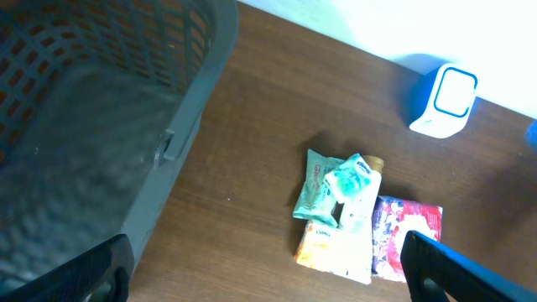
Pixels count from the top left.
Along where the gripper points, the separation between its tips and the packet at pixel (315, 204) is 30 cm.
Relative to the end effector, the packet at pixel (315, 204) falls on the right.
